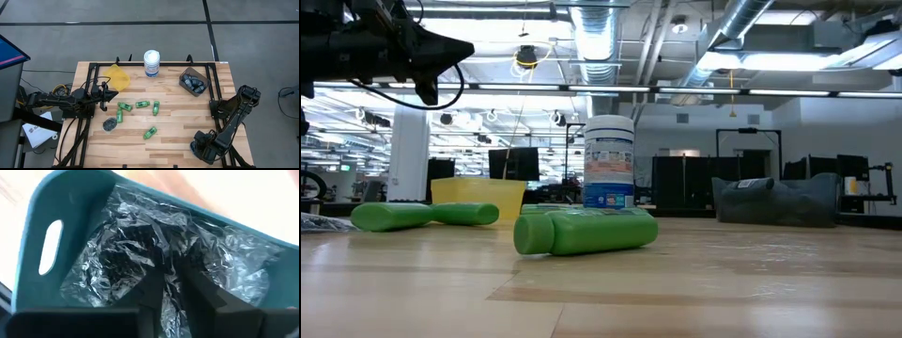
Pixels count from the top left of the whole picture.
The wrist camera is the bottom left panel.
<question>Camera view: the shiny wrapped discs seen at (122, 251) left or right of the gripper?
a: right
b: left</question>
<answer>b</answer>
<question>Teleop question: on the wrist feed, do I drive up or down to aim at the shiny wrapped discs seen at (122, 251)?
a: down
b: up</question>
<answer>b</answer>
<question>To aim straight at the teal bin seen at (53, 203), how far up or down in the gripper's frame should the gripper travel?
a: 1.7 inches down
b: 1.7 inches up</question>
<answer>b</answer>
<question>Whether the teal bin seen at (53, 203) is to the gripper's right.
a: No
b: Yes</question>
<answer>a</answer>
